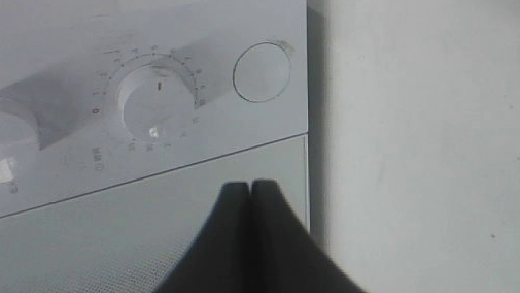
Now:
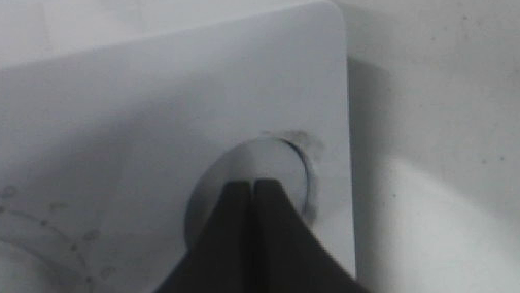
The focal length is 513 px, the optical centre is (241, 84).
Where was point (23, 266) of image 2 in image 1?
[177, 75]
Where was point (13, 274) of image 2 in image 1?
[176, 76]
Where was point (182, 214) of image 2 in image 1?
[232, 69]
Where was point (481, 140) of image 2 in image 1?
[357, 48]
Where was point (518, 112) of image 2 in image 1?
[367, 36]
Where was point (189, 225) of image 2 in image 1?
[234, 74]
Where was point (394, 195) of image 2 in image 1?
[329, 77]
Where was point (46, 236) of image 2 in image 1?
[183, 69]
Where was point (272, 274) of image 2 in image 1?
on the gripper
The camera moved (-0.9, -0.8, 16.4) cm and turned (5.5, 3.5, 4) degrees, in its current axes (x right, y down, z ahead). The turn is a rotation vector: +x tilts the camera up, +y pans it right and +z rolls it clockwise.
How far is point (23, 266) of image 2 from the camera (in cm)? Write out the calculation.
In image 1: (177, 75)
Lens distortion: small
With the camera's turn undone = (177, 75) rotated by (-5.5, -3.5, -4) degrees = (146, 130)
Disparity in y = 130 - 266 = -136 px
Pixels from centre = 130 - 84 = 46 px
Depth = (focal length * move down - pixels from centre * move ahead) / disparity = (513 * (-0.8) - 46 * 16.4) / (-136) = (-410.4 - 754.4) / (-136) = -1164.8 / (-136) = 8.6 cm
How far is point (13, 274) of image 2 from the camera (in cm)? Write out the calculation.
In image 1: (176, 76)
Lens distortion: small
With the camera's turn undone = (176, 76) rotated by (-5.5, -3.5, -4) degrees = (145, 131)
Disparity in y = 131 - 274 = -143 px
Pixels from centre = 131 - 84 = 47 px
Depth = (focal length * move down - pixels from centre * move ahead) / disparity = (513 * (-0.8) - 47 * 16.4) / (-143) = (-410.4 - 770.8) / (-143) = -1181.2 / (-143) = 8.3 cm
